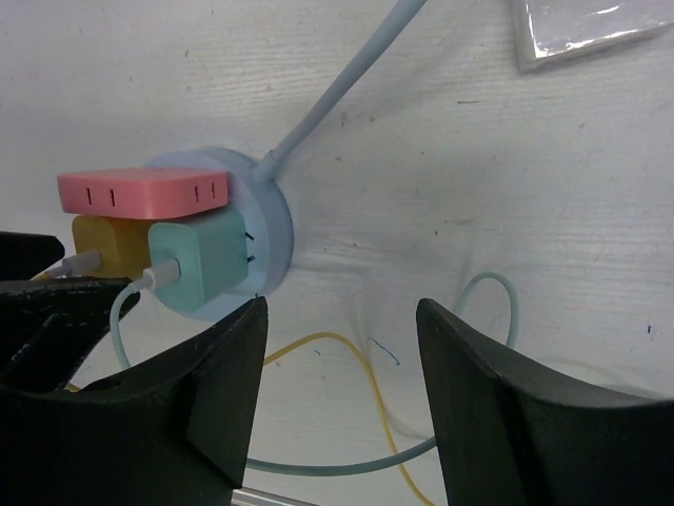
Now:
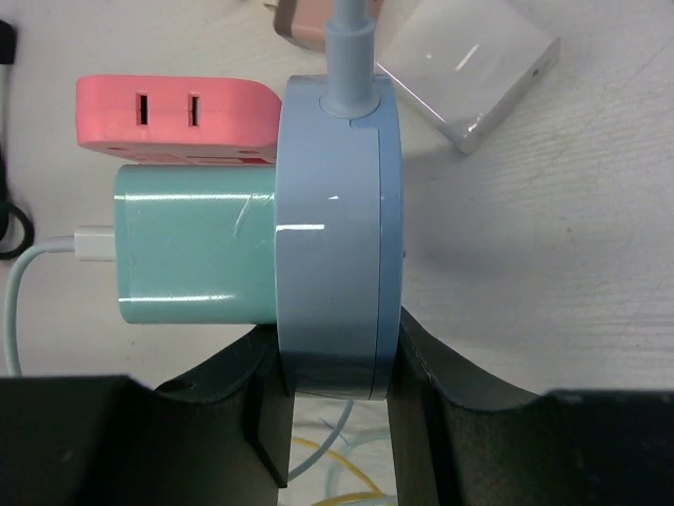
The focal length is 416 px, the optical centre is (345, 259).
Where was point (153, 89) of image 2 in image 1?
moved
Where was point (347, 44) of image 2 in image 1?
moved
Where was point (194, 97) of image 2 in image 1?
moved
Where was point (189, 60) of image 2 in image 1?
out of view
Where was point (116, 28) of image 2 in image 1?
out of view
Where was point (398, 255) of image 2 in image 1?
moved
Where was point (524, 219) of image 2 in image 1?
[636, 153]
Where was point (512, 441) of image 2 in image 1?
on the gripper
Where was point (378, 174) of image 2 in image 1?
moved
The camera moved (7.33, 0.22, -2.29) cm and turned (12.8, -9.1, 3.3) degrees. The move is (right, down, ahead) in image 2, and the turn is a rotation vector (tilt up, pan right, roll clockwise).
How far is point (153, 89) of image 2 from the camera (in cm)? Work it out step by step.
Match in image 1: it moved, so can't triangulate
Depth by eye ≈ 10.0 cm
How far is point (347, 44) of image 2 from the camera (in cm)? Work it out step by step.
Match in image 1: it moved, so can't triangulate
Depth by eye ≈ 8.7 cm
